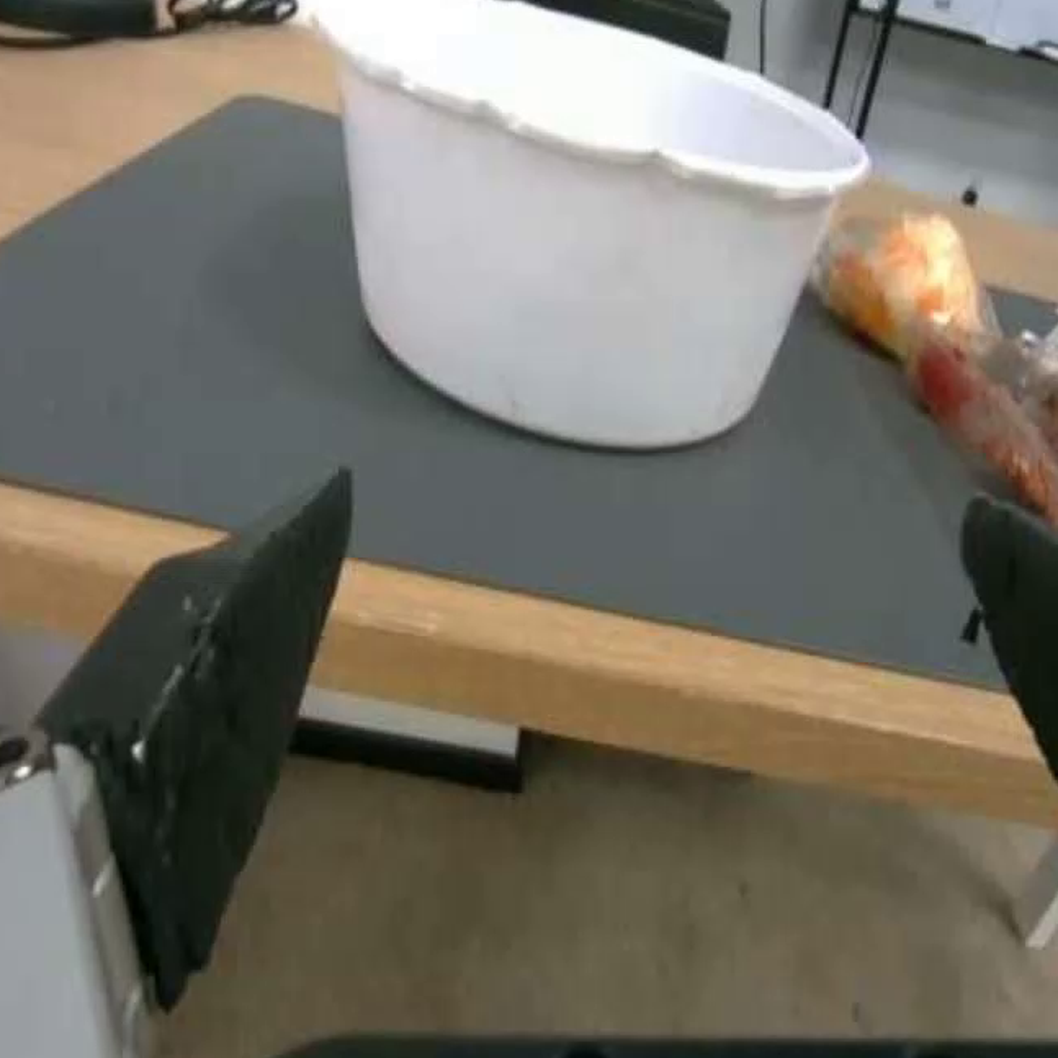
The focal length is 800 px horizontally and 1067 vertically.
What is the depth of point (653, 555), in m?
0.282
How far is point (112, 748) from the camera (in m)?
0.076
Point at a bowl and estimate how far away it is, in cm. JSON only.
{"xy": [578, 259], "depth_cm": 27.5}
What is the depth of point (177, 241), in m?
0.377
